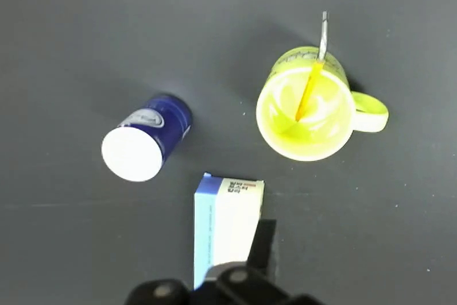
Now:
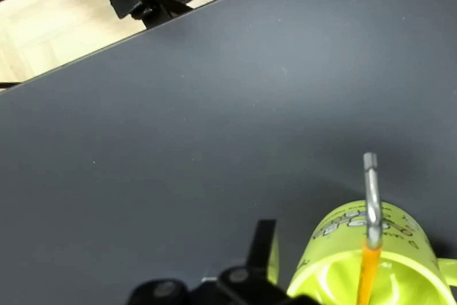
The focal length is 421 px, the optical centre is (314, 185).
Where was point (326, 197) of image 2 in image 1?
[287, 39]
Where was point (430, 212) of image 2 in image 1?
[351, 61]
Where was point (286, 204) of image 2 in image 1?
[259, 40]
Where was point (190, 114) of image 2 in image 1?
out of view
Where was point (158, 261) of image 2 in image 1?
[161, 66]
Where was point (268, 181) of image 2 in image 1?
[249, 21]
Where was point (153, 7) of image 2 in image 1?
out of view
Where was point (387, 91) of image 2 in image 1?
out of view
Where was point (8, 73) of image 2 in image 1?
out of view
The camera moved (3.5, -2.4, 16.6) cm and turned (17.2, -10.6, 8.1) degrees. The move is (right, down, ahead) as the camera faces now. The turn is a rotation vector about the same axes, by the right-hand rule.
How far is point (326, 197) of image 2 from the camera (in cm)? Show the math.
In image 1: (287, 39)
Lens distortion: small
Without the rotation = (287, 39) rotated by (-17.2, 10.6, -8.1) degrees = (354, 170)
Parallax in x = 354 - 326 = 28 px
Pixels from centre = 354 - 314 = 40 px
Depth = (focal length * move right - pixels from centre * move ahead) / parallax = (421 * 3.5 - 40 * 16.6) / 28 = (1473.5 - 664) / 28 = 809.5 / 28 = 28.9 cm
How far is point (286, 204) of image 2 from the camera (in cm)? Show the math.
In image 1: (259, 40)
Lens distortion: small
Without the rotation = (259, 40) rotated by (-17.2, 10.6, -8.1) degrees = (328, 176)
Parallax in x = 328 - 286 = 42 px
Pixels from centre = 328 - 314 = 14 px
Depth = (focal length * move right - pixels from centre * move ahead) / parallax = (421 * 3.5 - 14 * 16.6) / 42 = (1473.5 - 232.4) / 42 = 1241.1 / 42 = 29.5 cm
